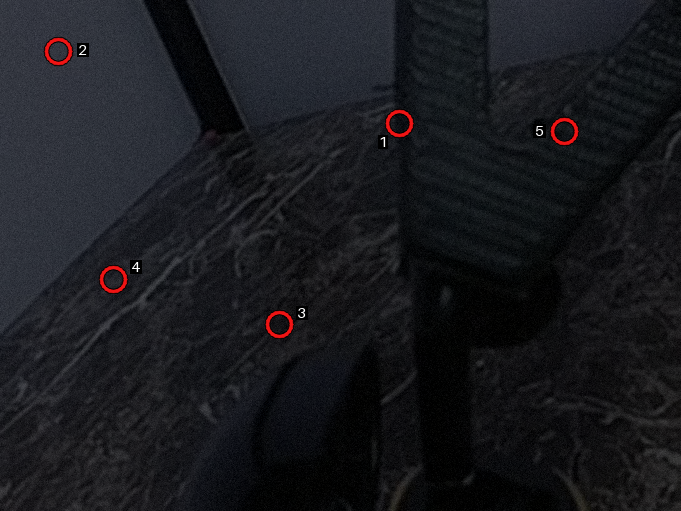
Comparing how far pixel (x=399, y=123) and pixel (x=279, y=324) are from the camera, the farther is pixel (x=279, y=324).
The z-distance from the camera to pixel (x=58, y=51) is 741 mm.
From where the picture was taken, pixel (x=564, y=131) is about 90 mm away.
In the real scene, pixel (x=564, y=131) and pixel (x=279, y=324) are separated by 373 mm, point to point.
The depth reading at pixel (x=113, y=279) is 617 mm.
